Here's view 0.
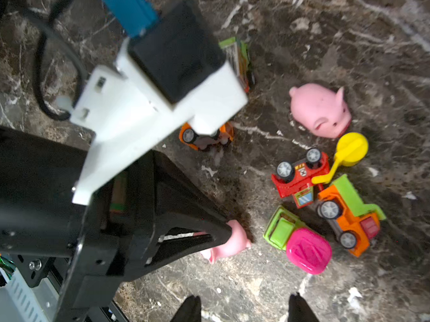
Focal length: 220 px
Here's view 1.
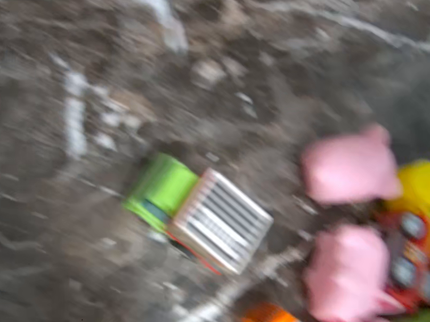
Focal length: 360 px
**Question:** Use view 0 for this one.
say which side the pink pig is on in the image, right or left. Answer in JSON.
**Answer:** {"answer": "right"}

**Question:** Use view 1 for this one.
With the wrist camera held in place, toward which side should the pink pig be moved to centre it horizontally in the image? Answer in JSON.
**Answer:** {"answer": "left"}

